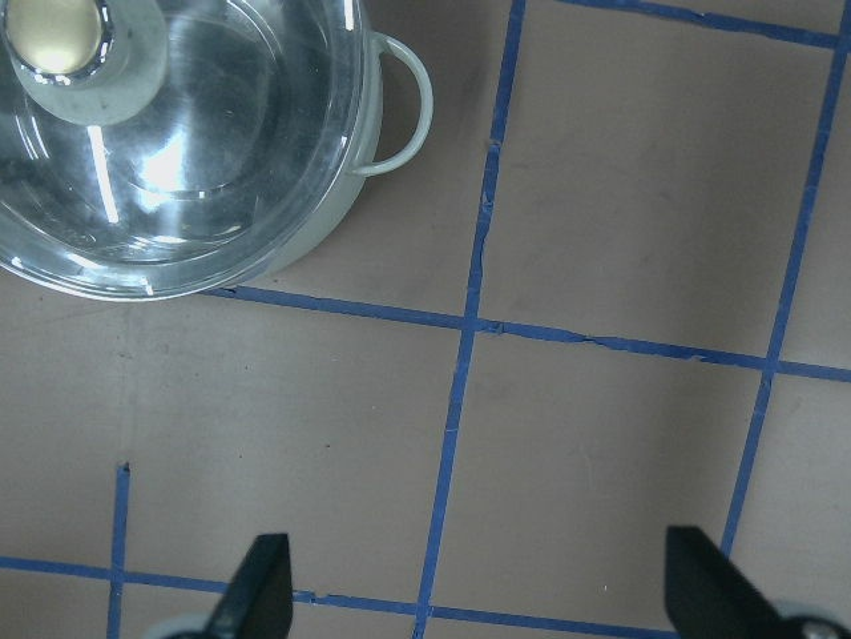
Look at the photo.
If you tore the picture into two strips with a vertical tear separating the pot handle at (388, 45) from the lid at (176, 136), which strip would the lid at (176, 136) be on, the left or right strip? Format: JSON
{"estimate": "left"}

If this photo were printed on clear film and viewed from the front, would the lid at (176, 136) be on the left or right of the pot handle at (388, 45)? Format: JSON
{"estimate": "left"}

